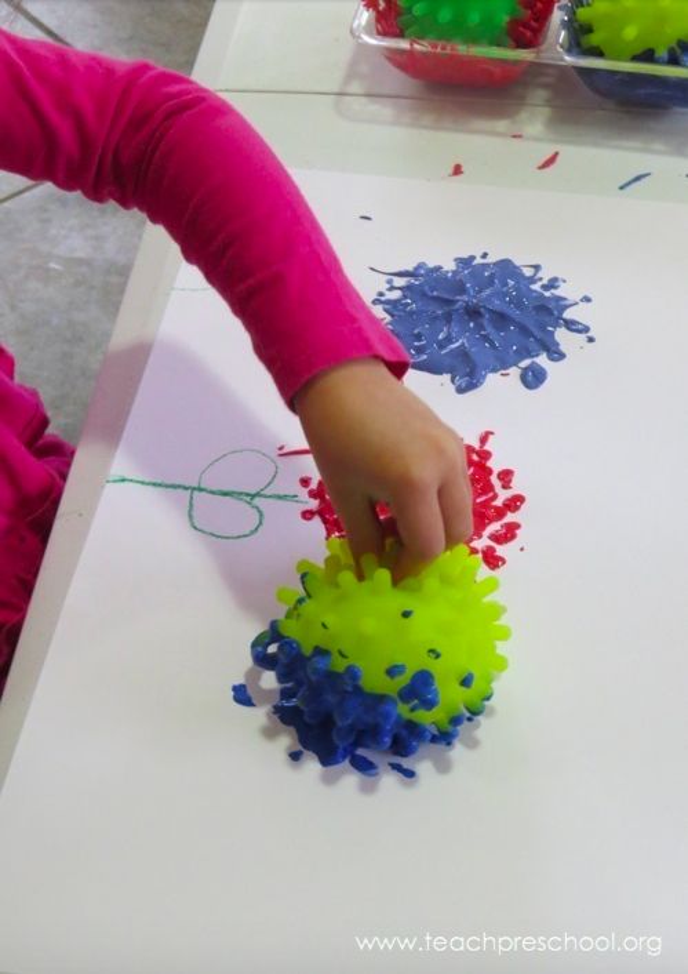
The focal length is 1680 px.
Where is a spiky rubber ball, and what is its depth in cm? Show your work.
Position in the image: (383, 654)
Edge pixels: (279, 682), (499, 621)
Size in the image = sqrt((499 - 279)**2 + (682 - 621)**2) = 228 px
True size ~ 7.5 cm
Distance = focal length * true size / size in the image = 1680 * 7.5 / 228 = 55.3 cm
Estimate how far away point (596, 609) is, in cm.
58.9
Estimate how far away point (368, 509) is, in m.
0.561
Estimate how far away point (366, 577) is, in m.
0.561
